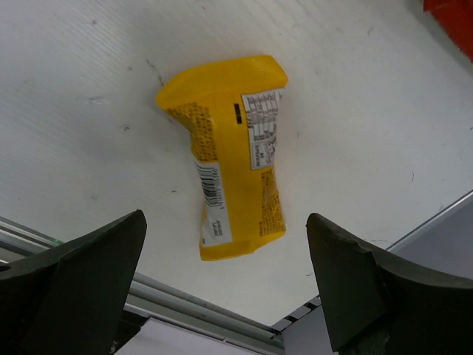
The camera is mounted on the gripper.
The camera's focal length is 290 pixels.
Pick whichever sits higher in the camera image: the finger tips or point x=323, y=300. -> the finger tips
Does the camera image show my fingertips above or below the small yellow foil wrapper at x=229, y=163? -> below
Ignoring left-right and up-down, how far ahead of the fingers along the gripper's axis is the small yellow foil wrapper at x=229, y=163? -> around 0.019 m
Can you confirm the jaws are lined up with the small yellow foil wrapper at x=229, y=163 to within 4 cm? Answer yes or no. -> yes
